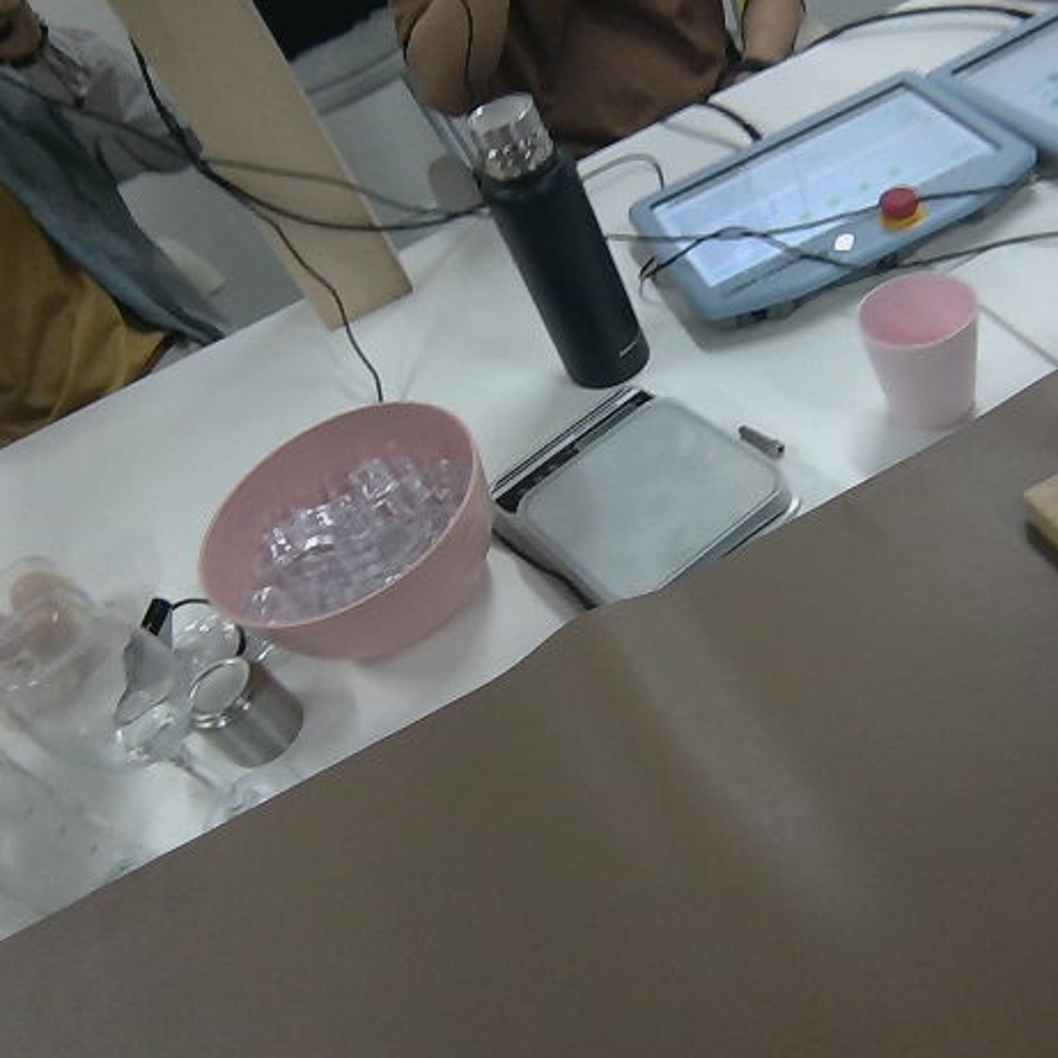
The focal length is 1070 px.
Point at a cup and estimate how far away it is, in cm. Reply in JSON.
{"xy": [919, 317], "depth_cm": 68.7}
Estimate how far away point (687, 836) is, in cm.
45.2
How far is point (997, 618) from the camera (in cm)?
47.7
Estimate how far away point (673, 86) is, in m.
1.401
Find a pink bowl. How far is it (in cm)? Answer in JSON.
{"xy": [418, 600], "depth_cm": 63.2}
